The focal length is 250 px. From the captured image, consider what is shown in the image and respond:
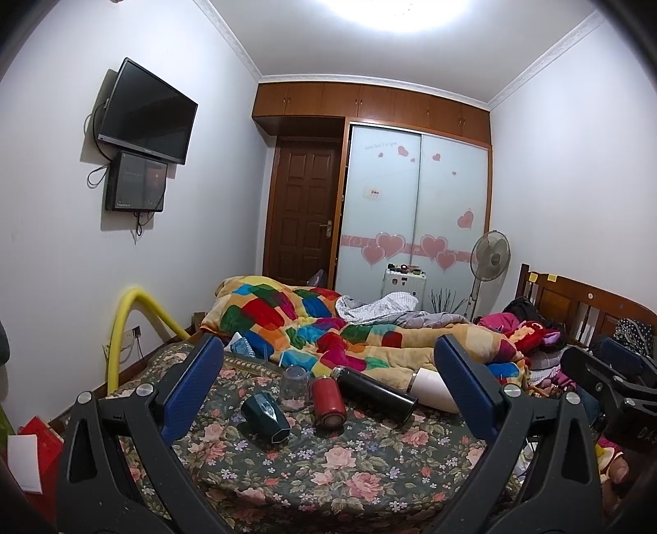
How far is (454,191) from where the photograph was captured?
215.3 cm

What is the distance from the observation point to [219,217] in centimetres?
201.7

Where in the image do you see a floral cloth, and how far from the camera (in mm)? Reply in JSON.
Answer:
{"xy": [329, 460], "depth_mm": 335}

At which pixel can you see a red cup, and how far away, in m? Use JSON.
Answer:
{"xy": [327, 402], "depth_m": 0.426}

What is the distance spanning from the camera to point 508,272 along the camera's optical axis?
1.734 m

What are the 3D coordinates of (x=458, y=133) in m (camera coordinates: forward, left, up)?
(2.040, -1.297, 1.311)

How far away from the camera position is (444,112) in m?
2.018

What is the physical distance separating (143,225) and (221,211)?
37.55 inches

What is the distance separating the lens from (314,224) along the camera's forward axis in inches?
114.95

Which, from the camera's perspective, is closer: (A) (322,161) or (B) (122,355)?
(B) (122,355)

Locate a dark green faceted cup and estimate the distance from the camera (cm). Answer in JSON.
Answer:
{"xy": [266, 417], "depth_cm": 36.5}

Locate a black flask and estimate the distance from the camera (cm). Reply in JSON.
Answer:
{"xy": [376, 394], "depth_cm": 46.2}

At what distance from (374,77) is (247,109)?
1.312m

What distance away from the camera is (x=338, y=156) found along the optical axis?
2779 mm

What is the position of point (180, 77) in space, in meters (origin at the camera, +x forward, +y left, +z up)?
(1.040, 0.928, 1.166)

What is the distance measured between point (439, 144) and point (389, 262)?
1286 millimetres

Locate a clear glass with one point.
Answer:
[294,386]

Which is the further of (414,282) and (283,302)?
(414,282)

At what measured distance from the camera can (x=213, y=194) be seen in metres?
1.851

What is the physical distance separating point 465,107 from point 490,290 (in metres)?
1.893

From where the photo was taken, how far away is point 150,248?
47.23 inches

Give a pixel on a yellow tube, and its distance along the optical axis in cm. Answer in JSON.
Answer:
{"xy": [120, 325], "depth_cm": 91.1}

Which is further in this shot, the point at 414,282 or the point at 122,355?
the point at 414,282
